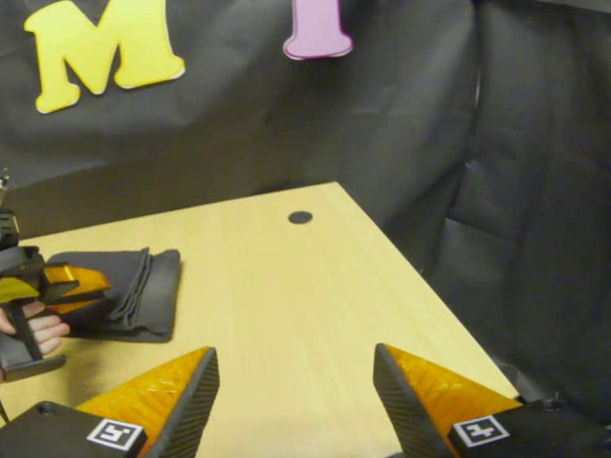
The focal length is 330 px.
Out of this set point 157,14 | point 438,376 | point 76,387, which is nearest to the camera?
point 438,376

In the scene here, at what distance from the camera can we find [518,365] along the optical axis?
0.82 meters

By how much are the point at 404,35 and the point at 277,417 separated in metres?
0.86

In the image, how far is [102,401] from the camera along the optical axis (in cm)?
8.3

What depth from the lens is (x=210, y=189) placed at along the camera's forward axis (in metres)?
0.77

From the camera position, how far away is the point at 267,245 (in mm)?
625

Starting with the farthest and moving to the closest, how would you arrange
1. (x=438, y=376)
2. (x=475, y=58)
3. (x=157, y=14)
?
(x=475, y=58), (x=157, y=14), (x=438, y=376)

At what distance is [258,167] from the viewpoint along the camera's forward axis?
0.77m

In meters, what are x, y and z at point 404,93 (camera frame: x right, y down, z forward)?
(0.248, -0.377, 0.697)

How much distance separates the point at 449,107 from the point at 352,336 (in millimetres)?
671

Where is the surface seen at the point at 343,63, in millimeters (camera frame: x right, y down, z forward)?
(91, -426, 635)

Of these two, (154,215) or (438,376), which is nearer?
(438,376)

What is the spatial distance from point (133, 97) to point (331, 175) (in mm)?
540

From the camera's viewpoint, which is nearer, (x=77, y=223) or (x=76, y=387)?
(x=76, y=387)

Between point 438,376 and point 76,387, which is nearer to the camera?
point 438,376

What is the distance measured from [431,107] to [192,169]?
2.024 feet

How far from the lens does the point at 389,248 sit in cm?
58.7

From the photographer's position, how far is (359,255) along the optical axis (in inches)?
22.79

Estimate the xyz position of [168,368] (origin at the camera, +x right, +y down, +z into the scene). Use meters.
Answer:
(-0.059, 0.069, 0.117)

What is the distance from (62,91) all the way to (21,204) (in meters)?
0.36

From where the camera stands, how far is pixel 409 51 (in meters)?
0.63

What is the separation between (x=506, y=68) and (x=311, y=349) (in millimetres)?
795

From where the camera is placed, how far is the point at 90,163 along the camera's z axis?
2.029ft
